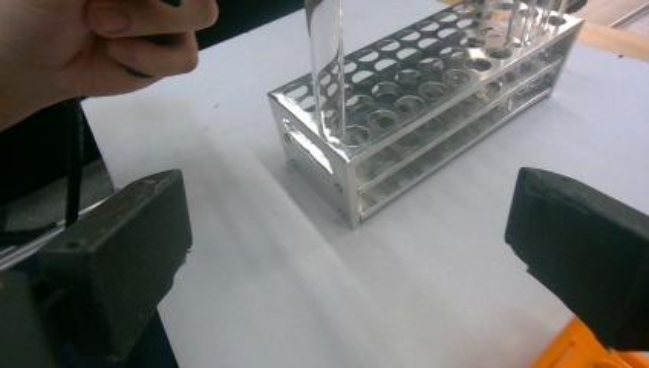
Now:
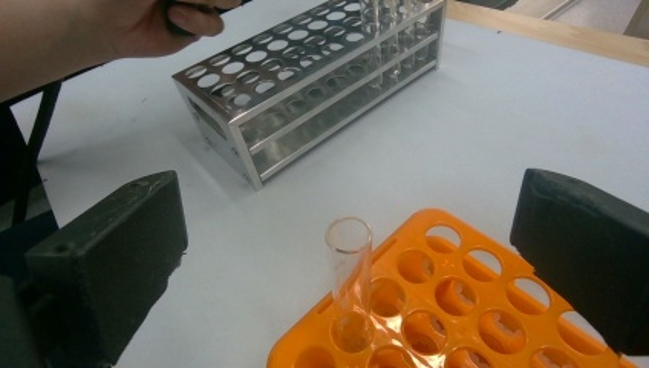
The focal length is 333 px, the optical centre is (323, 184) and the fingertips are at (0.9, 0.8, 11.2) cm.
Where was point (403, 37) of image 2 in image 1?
[526, 64]
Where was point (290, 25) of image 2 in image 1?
[394, 40]
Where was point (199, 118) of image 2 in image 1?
[292, 141]
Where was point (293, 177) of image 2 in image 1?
[394, 217]
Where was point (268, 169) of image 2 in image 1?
[370, 207]
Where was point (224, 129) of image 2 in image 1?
[333, 164]
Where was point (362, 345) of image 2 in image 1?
out of view
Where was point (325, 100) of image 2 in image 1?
[438, 136]
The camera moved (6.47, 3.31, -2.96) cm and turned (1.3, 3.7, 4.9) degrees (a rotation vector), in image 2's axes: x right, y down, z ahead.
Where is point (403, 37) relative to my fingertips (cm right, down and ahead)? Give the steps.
Same point in image 1: (526, 64)
Lens distortion: small
Corrected for the turn = (526, 64) rotated by (-1.3, -3.7, -4.9) degrees = (486, 61)
Shift in x = 486 - 403 = 83 px
Pixels from centre = 486 - 323 = 163 px
Depth = (focal length · move right - pixels from centre · move ahead) / shift = (333 · 6.47 - 163 · (-2.96)) / 83 = (2154.51 - (-482.48)) / 83 = 2636.99 / 83 = 31.8 cm
Right of the camera = (x - centre x) · depth / focal length = (403 - 323) · 31.8 / 333 = 7.6 cm
Down from the camera = (y - centre y) · depth / focal length = (37 - 184) · 31.8 / 333 = -14.0 cm
Offset = (right, down, depth) - fingertips = (7.6, -14.0, 31.8) - (0.9, 0.8, 11.2) = (6.7, -14.8, 20.6) cm
Between the fingers? no
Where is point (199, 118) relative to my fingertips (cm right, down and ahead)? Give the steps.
Same point in image 1: (292, 141)
Lens distortion: small
Corrected for the turn = (292, 141) rotated by (-1.3, -3.7, -4.9) degrees = (267, 152)
Shift in x = 267 - 199 = 68 px
Pixels from centre = 267 - 323 = -56 px
Depth = (focal length · move right - pixels from centre · move ahead) / shift = (333 · 6.47 - (-56) · (-2.96)) / 68 = (2154.51 - 165.76) / 68 = 1988.75 / 68 = 29.2 cm
Right of the camera = (x - centre x) · depth / focal length = (199 - 323) · 29.2 / 333 = -10.9 cm
Down from the camera = (y - centre y) · depth / focal length = (118 - 184) · 29.2 / 333 = -5.8 cm
Offset = (right, down, depth) - fingertips = (-10.9, -5.8, 29.2) - (0.9, 0.8, 11.2) = (-11.8, -6.6, 18.0) cm
Between the fingers? no
